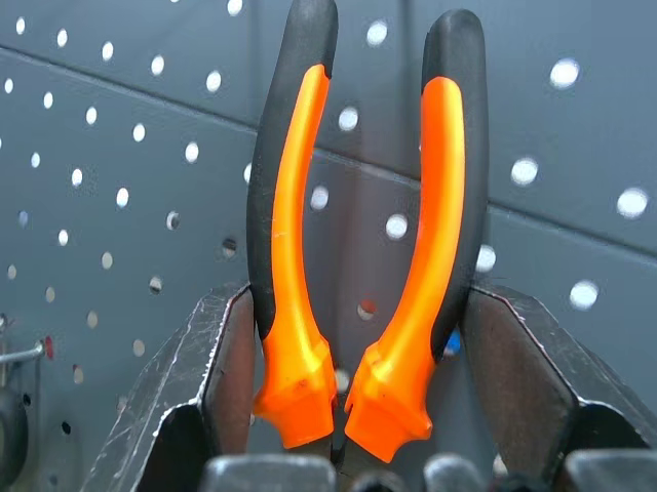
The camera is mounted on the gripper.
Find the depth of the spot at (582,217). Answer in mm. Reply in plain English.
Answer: Somewhere near 110 mm.
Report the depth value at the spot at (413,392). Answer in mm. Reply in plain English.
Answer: The camera is 89 mm from the spot at (413,392).
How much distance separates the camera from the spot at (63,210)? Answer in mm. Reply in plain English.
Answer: It's 168 mm away.
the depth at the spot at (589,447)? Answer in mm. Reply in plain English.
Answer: About 61 mm.
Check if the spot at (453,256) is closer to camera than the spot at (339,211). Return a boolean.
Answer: true
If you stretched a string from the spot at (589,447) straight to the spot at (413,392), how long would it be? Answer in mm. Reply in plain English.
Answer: approx 35 mm
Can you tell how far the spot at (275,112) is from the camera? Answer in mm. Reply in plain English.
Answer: Maybe 94 mm.
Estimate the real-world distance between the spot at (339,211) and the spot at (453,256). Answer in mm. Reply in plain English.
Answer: About 52 mm, straight-line.
